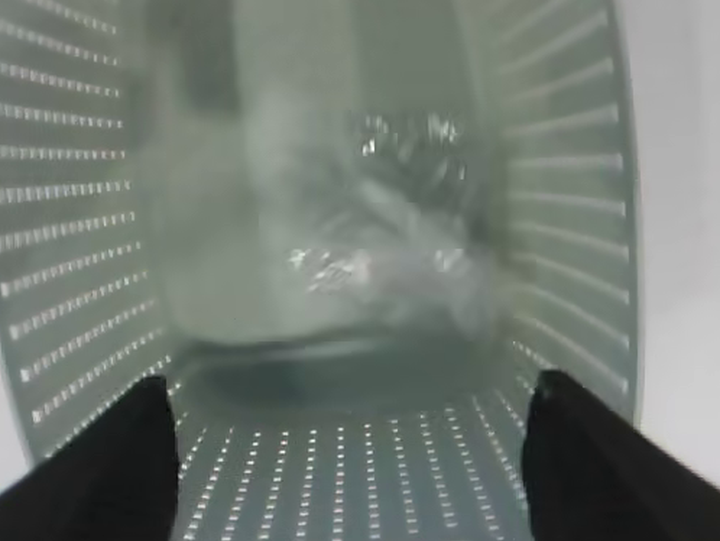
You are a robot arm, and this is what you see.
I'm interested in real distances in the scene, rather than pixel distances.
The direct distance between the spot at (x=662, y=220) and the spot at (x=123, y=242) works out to 19.3 centimetres.
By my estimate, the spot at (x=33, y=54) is 20.5 centimetres from the camera.
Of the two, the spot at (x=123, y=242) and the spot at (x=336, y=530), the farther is the spot at (x=123, y=242).
